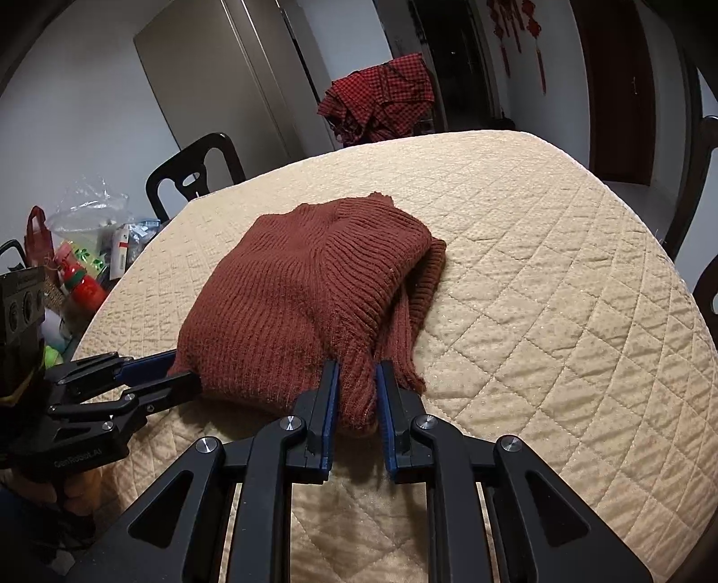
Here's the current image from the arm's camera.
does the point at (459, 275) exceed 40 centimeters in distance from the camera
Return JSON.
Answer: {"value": false}
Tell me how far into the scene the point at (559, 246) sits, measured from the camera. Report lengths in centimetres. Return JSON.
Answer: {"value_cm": 17.4}
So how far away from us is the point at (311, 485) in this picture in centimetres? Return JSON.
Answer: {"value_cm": 11.5}
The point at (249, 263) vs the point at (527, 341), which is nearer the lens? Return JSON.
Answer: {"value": "point at (527, 341)"}
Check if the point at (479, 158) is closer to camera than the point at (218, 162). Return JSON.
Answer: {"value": true}
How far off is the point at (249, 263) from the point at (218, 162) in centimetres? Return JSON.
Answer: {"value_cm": 90.1}
